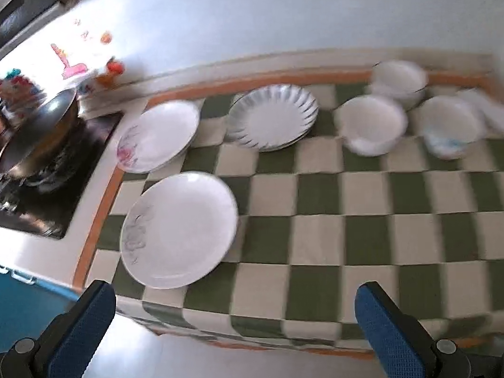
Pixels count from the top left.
Which is the smaller object in reality, the large plate seen at 180,229 or the bowls seen at 371,123?
=> The bowls
What vertical direction in the picture is the large plate seen at 180,229 from the bowls seen at 371,123, up or down?
=> Down
State whether the flowered plate seen at 158,137 lies to the right or left of the bowls seen at 371,123 as seen in the image.
=> Left
Someone wants to drag the large plate seen at 180,229 to the striped plate seen at 273,118. Do they drag it right or left in the picture?
=> Right
Is the flowered plate seen at 158,137 too wide relative to a 300 mm gripper opening?
=> No
Which direction on screen, down or up, brings the large plate seen at 180,229 to the flowered plate seen at 158,137?
=> Up
Toward the large plate seen at 180,229 in the image: is the striped plate seen at 273,118 moved up or down?
=> Down
